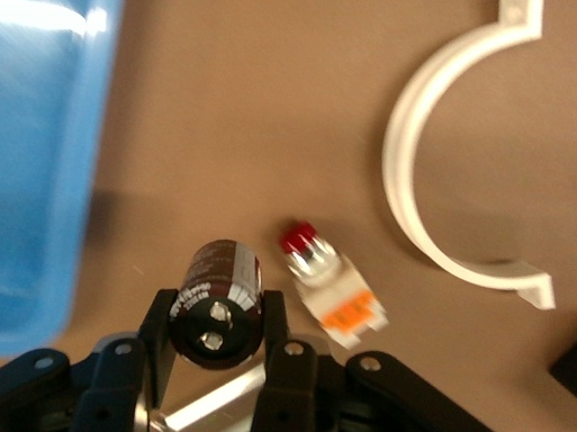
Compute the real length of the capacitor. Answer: 4.6 centimetres
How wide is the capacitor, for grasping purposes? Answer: 2.8 centimetres
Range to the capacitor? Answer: 13.4 centimetres
